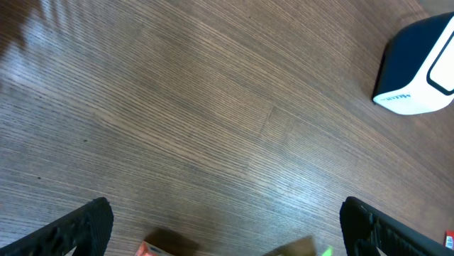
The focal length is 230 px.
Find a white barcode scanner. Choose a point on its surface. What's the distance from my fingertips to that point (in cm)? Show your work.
Where the fingertips would meet: at (225, 210), depth ≈ 9.5 cm
White barcode scanner: at (413, 91), depth ≈ 29.4 cm
Forward = object depth - fingertip depth = 29.4 - 9.5 = 19.9 cm
Right of the fingertips ≈ 24.1 cm
Down from the fingertips ≈ -8.2 cm
Straight-line distance = √(forward² + right² + down²) = √(19.9² + 24.1² + (-8.2)²) = 32.3 cm
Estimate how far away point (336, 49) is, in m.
0.31
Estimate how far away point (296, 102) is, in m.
0.29
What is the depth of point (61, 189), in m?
0.20
